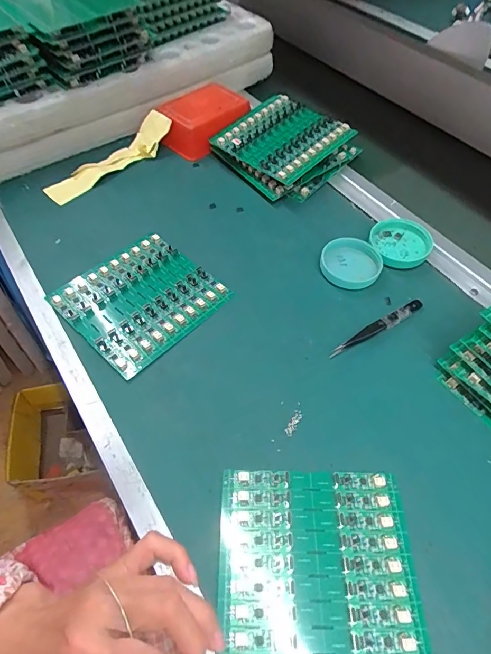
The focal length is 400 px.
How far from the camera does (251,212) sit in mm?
496

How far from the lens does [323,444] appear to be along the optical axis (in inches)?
12.82

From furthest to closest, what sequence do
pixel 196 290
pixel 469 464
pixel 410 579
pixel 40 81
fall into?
pixel 40 81 → pixel 196 290 → pixel 469 464 → pixel 410 579

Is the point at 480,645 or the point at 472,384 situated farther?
the point at 472,384

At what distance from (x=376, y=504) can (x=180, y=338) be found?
8.66 inches

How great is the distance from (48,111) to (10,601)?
1.706 feet

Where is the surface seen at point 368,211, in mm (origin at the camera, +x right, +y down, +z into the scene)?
(152, -143, 497)

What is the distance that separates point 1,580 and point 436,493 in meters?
0.323

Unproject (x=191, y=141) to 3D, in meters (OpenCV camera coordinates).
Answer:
(-0.075, -0.254, 0.549)

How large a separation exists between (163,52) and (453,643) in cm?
74.4

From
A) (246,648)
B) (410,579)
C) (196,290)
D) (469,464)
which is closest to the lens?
(246,648)

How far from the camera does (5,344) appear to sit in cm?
105.7

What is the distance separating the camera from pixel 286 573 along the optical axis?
271 mm

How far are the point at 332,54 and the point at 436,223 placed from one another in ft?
1.088

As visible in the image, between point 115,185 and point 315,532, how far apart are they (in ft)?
1.510

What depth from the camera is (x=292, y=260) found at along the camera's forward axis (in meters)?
0.448

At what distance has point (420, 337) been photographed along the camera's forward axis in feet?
1.276

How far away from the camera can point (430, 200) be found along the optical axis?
22.00 inches

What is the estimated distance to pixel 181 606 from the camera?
0.229 metres

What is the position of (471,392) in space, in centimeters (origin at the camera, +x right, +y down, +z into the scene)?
(19.5, 5.6, 34.3)

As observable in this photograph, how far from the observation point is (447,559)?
0.935ft

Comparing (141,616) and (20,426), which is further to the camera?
(20,426)

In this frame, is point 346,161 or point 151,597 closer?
point 151,597
